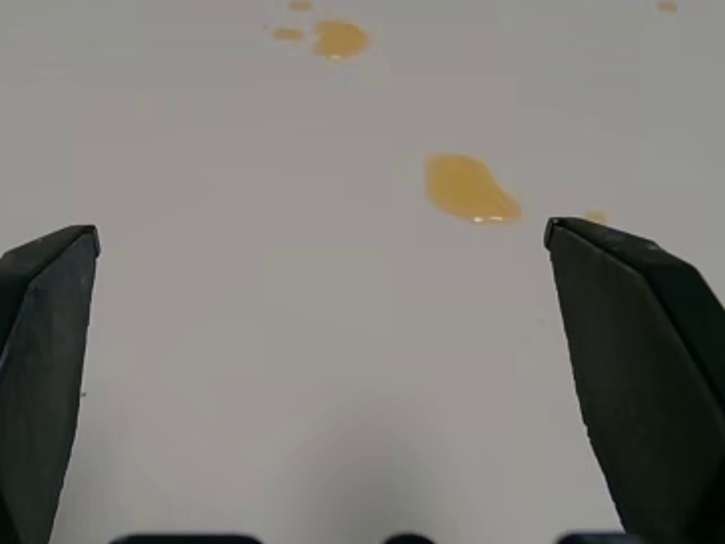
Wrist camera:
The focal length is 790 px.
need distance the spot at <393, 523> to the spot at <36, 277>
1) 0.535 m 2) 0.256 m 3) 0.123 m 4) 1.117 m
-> 3
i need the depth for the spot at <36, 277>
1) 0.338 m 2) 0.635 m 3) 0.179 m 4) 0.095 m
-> 4
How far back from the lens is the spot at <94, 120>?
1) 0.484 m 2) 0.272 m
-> 2
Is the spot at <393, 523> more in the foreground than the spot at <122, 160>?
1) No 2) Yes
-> 2
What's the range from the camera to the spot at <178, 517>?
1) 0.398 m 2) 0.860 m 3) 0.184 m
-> 3
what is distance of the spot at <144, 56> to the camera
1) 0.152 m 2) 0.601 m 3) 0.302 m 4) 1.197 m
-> 3
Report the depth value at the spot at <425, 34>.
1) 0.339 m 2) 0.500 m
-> 1
